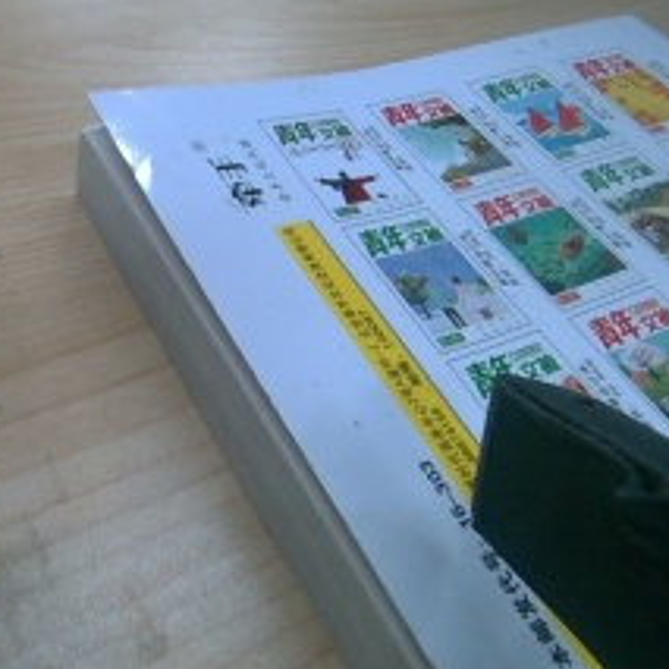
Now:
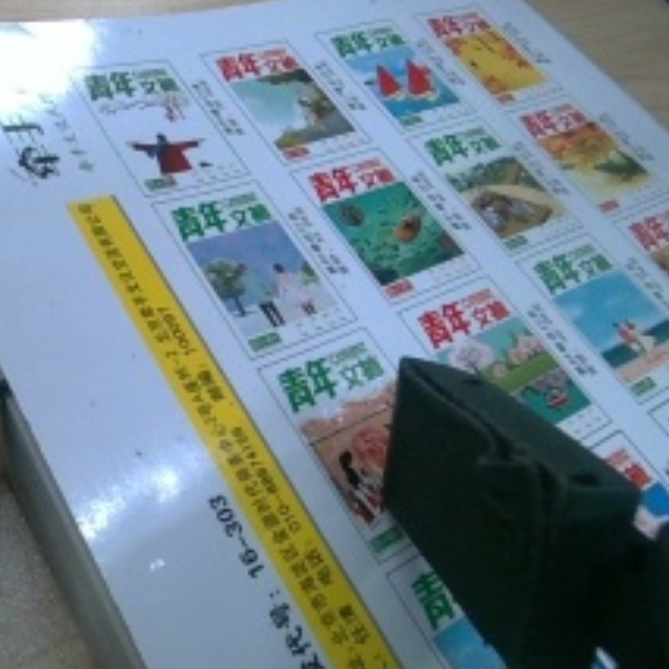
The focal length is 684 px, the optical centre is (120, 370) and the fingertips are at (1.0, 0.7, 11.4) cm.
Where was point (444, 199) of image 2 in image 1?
[603, 221]
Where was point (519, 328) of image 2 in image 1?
out of view
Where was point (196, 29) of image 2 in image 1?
[361, 84]
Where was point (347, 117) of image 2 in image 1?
[503, 153]
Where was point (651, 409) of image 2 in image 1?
out of view
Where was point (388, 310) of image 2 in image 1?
[558, 316]
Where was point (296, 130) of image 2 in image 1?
[459, 165]
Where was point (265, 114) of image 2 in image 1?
[429, 153]
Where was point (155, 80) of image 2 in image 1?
[331, 127]
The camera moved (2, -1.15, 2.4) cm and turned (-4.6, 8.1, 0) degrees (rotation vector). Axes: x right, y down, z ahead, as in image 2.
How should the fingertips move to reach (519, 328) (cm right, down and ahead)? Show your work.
Same point in image 1: out of view, so can't triangulate
Depth by eye ~ 11.9 cm
Right of the camera = (x - centre x) * depth / focal length = (519 - 120) * 11.9 / 684 = 6.9 cm
Down from the camera = (y - centre y) * depth / focal length = (328 - 370) * 11.9 / 684 = -0.7 cm
From the fingertips = (right, down, depth) - fingertips = (6.9, -0.7, 11.9) - (1.0, 0.7, 11.4) = (5.9, -1.4, 0.5) cm
Is that point where the fingertips would close? no
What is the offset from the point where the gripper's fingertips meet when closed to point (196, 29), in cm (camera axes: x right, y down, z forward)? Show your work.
Same point in image 1: (361, 84)
Lens distortion: small
Corrected for the turn = (361, 84) rotated by (4.6, -8.1, 0) degrees = (264, 30)
Disparity in x = 264 - 196 = 68 px
Pixels from centre = 264 - 120 = 144 px
Depth = (focal length * move right - pixels from centre * move ahead) / disparity = (684 * 2 - 144 * 2.4) / 68 = (1368 - 345.6) / 68 = 1022.4 / 68 = 15.0 cm
Right of the camera = (x - centre x) * depth / focal length = (196 - 120) * 15.0 / 684 = 1.7 cm
Down from the camera = (y - centre y) * depth / focal length = (29 - 370) * 15.0 / 684 = -7.5 cm
From the fingertips = (right, down, depth) - fingertips = (1.7, -7.5, 15.0) - (1.0, 0.7, 11.4) = (0.7, -8.2, 3.6) cm
Is that point where the fingertips would close? no
